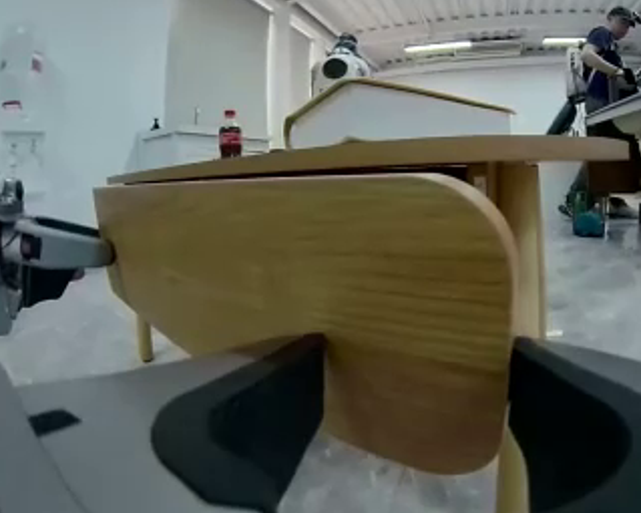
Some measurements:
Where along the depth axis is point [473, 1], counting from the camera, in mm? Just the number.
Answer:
3021
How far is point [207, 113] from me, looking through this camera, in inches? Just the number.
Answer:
111.1
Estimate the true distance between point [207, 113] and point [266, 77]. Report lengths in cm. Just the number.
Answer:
110.4
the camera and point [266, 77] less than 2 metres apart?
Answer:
nope
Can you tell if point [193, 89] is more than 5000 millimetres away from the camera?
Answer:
nope
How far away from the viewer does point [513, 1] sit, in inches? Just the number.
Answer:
109.7
